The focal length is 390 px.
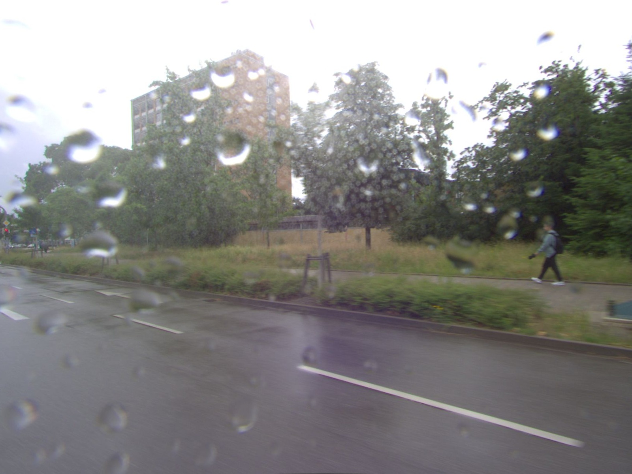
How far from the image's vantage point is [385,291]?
7991mm

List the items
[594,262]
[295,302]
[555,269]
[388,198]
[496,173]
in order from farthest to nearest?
[496,173] > [388,198] > [594,262] > [555,269] > [295,302]

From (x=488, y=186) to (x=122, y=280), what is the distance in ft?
70.8

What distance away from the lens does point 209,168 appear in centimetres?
2915

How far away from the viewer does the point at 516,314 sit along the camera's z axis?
6.28 meters

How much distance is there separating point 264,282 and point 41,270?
2083 centimetres

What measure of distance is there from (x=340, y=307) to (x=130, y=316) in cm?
457

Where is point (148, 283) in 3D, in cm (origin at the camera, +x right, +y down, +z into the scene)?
(-637, 171, 1482)

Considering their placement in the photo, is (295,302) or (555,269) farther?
(555,269)

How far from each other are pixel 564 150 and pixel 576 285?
39.3 ft

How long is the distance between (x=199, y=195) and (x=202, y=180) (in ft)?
8.13

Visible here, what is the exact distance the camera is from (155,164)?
3066 centimetres

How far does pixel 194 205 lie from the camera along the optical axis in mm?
30703

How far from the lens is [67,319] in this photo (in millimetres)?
8181

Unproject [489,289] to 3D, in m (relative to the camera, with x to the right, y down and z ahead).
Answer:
(3.18, 0.92, 7.02)

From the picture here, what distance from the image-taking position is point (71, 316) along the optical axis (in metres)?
8.55

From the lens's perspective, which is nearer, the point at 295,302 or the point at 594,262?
the point at 295,302

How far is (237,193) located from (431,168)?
13808 mm

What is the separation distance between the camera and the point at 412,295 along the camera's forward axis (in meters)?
7.51

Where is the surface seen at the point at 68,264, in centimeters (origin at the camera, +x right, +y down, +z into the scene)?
(-1333, 144, 2113)

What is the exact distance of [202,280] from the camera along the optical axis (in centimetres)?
1238

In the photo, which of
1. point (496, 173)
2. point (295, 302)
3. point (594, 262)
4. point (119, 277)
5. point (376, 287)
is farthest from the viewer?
point (496, 173)

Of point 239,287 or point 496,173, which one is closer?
point 239,287
